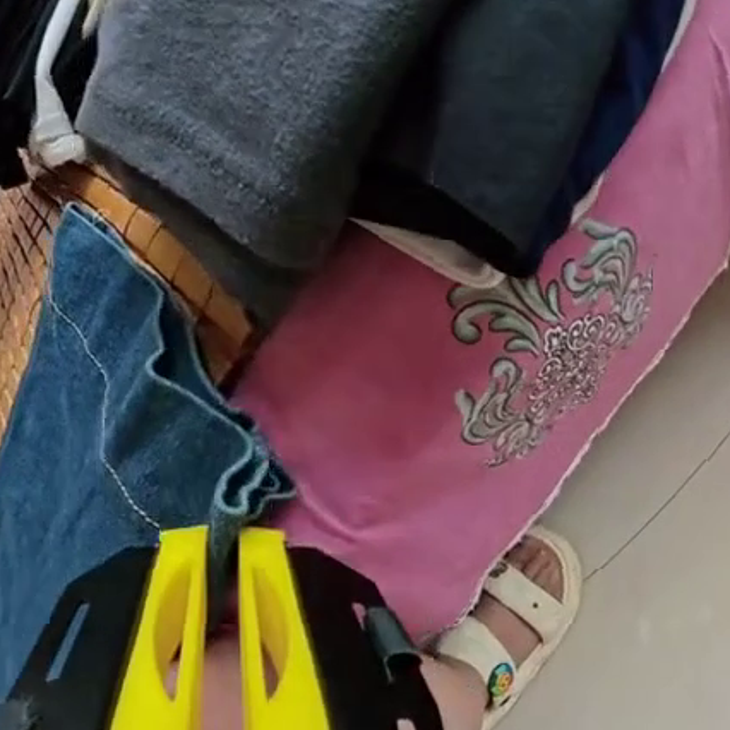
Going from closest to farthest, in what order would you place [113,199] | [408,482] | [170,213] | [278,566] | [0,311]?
[278,566] → [170,213] → [408,482] → [113,199] → [0,311]

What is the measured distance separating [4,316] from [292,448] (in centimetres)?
43.7

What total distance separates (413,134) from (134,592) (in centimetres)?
11.1

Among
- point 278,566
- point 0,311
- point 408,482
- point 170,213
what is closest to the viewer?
point 278,566

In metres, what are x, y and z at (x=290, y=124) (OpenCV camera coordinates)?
(-0.013, -0.055, 0.107)

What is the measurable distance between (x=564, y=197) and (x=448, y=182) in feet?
0.11

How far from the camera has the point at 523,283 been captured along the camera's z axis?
166mm

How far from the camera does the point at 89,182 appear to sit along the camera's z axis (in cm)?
33.0

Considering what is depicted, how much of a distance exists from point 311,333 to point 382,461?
0.05 metres

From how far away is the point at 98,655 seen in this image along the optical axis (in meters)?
0.06

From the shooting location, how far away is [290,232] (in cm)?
11.9

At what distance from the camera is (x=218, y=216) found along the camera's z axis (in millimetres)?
118

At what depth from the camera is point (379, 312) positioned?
0.17 metres

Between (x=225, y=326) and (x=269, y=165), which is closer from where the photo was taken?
(x=269, y=165)

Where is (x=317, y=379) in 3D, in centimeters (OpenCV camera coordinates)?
(-1.6, 0.5, 17.3)

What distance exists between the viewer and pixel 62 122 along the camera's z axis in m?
0.30

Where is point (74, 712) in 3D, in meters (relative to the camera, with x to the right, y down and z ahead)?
(-0.042, 0.050, 0.048)

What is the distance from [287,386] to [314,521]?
0.05m

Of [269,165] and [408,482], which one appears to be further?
[408,482]

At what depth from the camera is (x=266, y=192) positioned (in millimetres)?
114

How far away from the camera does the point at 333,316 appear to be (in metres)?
0.17

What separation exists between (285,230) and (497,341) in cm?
8.6

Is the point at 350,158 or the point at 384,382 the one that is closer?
the point at 350,158
